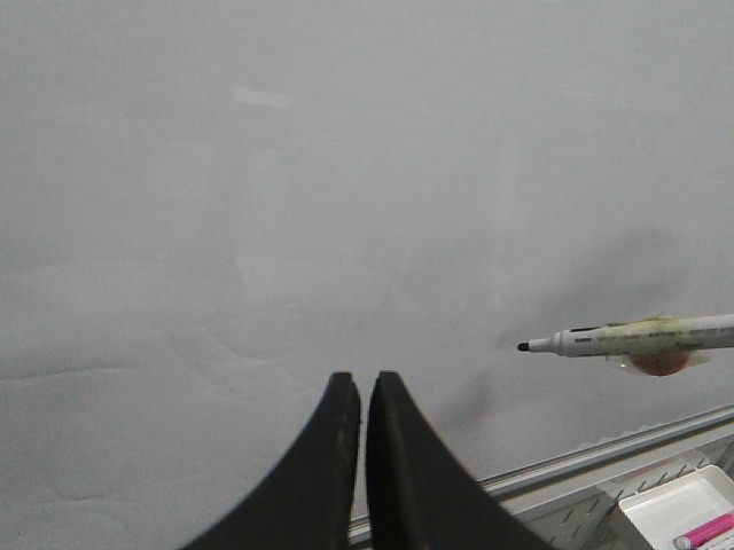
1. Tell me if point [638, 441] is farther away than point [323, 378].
Yes.
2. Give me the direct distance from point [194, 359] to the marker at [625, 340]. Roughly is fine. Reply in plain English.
The Euclidean distance from point [194, 359] to the marker at [625, 340] measures 28 cm.
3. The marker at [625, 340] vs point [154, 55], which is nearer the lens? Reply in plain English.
Of the two, the marker at [625, 340] and point [154, 55], the one nearest the camera is point [154, 55].
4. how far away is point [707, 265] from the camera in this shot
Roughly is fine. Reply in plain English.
From the viewpoint of this photo, point [707, 265] is 41 cm away.
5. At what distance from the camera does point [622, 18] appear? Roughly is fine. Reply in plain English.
The distance between the lens and point [622, 18] is 29 cm.
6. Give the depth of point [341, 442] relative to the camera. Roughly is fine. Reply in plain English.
Point [341, 442] lies at roughly 8 cm from the camera.
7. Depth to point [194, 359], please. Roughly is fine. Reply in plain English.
The distance between the camera and point [194, 359] comes out to 24 cm.
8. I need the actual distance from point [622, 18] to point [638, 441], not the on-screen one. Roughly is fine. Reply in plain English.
The actual distance between point [622, 18] and point [638, 441] is close to 40 cm.
